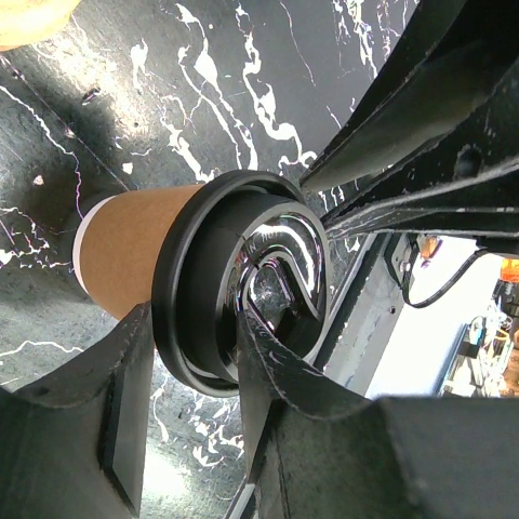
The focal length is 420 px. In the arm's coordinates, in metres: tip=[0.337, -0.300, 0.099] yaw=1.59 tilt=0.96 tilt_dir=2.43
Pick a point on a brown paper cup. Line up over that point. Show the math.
Brown paper cup: at (120, 235)
Where the gripper would land: (106, 285)
Error right in the image ≈ -0.005 m (measured in the arm's xy plane; from this camera angle, the point appears right of the landing spot)
Error up in the image ≈ 0.025 m
Image right, in the arm's axes = (cos(yaw), sin(yaw)) = (cos(1.59), sin(1.59)) = (-0.019, 1.000)
Image up, in the arm's axes = (-sin(yaw), cos(yaw)) = (-1.000, -0.019)
Move = error right × image right + error up × image up = -0.005 × (-0.019, 1.000) + 0.025 × (-1.000, -0.019) = (-0.025, -0.005) m
New position = tip + move = (0.337, -0.300) + (-0.025, -0.005) = (0.312, -0.305) m
Length of the move = √((-0.025)² + (-0.005)²) = 0.025 m
Already lined up (within 0.02 m)? 0.025 ≥ 0.02, so no
